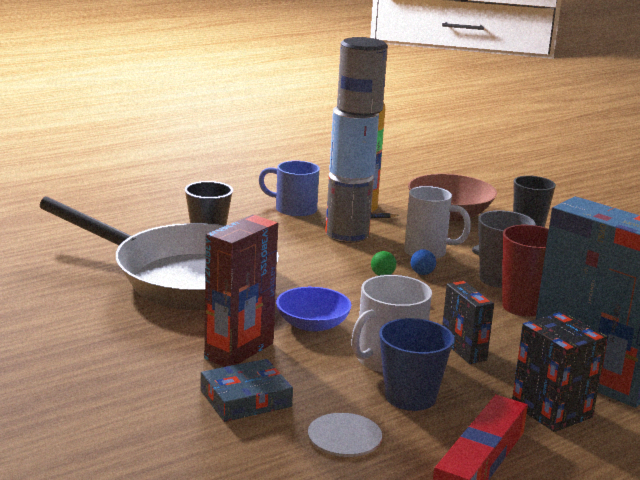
> In terms of depth, which comes first from the camera: the spot at <75, 444> or the mug located at <294, 187>?
the spot at <75, 444>
> In terms of depth, which comes first from the camera: the can located at <362, 76> or the box located at <246, 389>?
the box
> In terms of depth, which comes first from the camera: the spot at <322, 446> or the spot at <287, 77>?
the spot at <322, 446>
> In terms of depth, which comes first from the camera: the spot at <358, 215> or the spot at <392, 53>?
the spot at <358, 215>
> In terms of depth, which comes first from the camera: the spot at <8, 70> or the spot at <338, 310>?
the spot at <338, 310>
